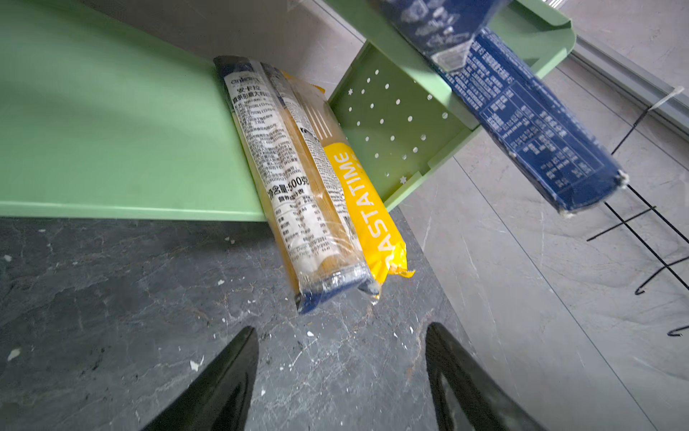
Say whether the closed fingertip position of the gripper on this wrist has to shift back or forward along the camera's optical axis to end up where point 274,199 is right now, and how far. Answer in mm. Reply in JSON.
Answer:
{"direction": "forward", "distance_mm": 92}

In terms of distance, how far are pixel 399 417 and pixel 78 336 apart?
344 mm

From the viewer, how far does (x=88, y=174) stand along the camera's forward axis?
0.446 ft

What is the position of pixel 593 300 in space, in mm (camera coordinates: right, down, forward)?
(454, 164, 440)

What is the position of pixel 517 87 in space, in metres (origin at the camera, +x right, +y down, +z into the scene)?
(0.108, -0.068, 0.151)

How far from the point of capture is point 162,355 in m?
0.207

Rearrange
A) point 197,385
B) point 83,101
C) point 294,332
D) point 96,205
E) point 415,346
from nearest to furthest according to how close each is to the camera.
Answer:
point 197,385
point 96,205
point 83,101
point 294,332
point 415,346

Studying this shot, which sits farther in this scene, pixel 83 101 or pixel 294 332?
pixel 294 332

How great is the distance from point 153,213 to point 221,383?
0.122 metres

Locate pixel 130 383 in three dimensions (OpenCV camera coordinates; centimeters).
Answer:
(-16.6, 13.0, 18.7)

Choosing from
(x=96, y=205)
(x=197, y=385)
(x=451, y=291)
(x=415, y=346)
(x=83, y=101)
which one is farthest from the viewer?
(x=451, y=291)

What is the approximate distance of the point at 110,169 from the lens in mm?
144

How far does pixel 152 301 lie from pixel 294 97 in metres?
0.239

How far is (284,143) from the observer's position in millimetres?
211

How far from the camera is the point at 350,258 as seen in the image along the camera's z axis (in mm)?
180

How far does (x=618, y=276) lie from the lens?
0.420 metres

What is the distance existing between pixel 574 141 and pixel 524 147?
2.3 cm

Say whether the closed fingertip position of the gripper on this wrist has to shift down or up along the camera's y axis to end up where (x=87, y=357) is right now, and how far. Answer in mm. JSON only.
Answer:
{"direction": "down", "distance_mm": 57}

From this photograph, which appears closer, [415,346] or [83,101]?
[83,101]

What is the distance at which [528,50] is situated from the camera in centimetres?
20.1

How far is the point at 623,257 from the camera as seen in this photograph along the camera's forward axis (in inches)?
16.43

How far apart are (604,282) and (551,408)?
250mm

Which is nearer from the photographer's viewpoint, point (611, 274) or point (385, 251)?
point (385, 251)

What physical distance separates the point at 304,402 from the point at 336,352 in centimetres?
6.7

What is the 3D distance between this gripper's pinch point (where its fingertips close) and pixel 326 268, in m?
0.074

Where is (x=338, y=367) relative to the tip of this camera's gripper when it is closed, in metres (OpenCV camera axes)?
(-0.006, 0.139, 0.206)

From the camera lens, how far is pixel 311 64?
42.8 centimetres
